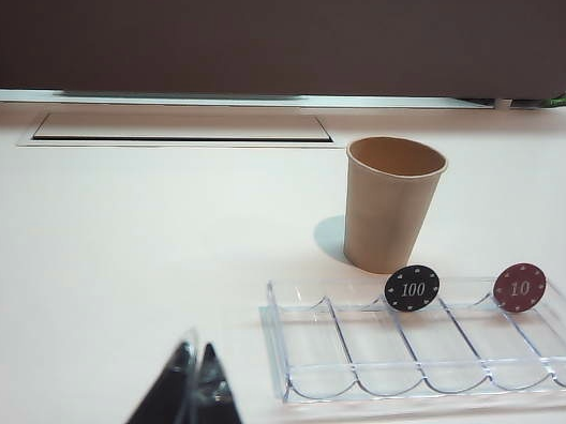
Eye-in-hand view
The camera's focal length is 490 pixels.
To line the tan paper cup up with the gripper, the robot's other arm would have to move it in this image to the left.
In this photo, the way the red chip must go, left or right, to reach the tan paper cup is left.
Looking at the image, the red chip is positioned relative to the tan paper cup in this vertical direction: down.
